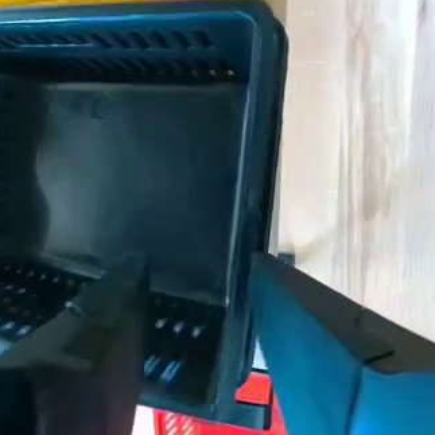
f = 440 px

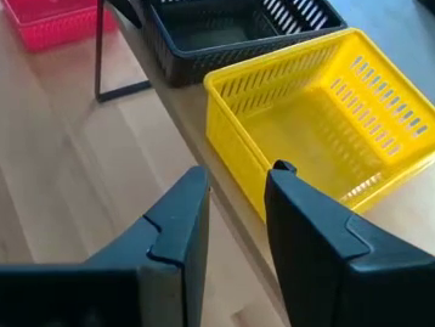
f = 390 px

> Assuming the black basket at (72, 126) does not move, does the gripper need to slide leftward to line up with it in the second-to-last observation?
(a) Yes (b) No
a
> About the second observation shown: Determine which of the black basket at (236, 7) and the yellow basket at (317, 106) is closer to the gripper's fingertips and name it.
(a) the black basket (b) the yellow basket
b
